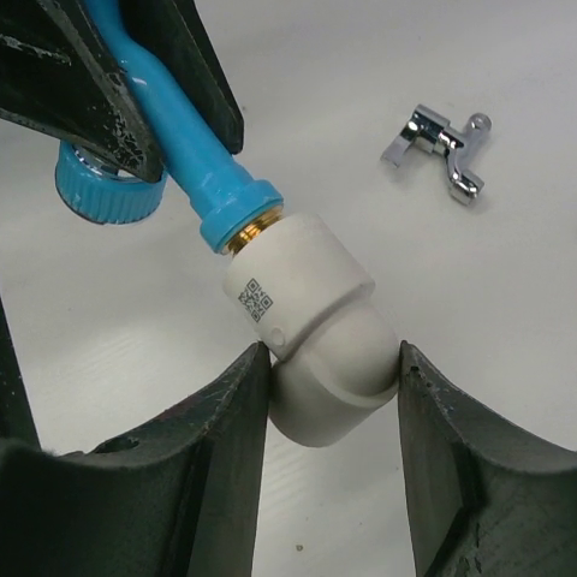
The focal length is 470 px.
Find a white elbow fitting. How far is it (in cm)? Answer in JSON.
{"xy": [293, 281], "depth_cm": 13.2}
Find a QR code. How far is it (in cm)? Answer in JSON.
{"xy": [254, 297], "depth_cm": 13.6}
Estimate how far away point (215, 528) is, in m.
0.082
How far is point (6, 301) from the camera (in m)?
0.323
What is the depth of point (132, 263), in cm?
33.8
